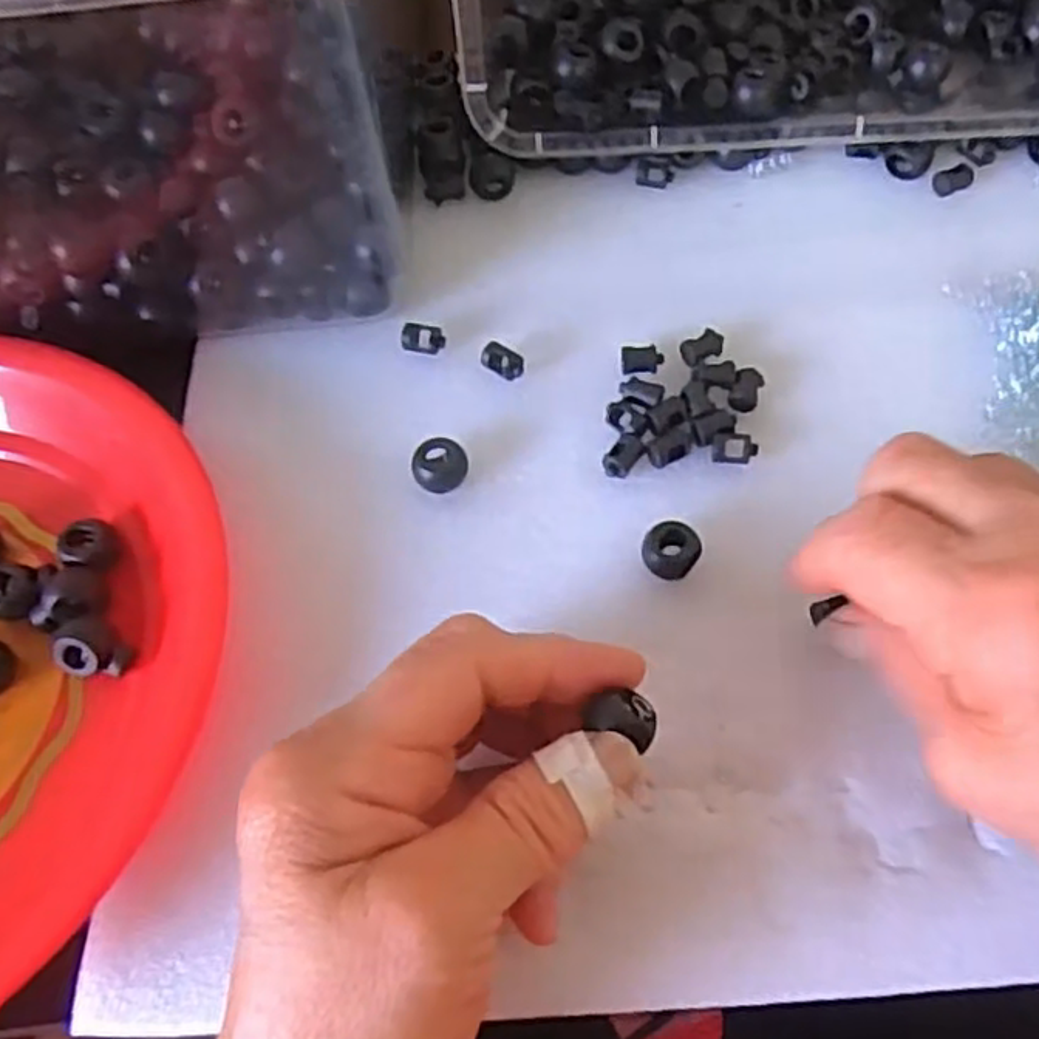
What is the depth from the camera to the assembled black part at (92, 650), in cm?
28.0
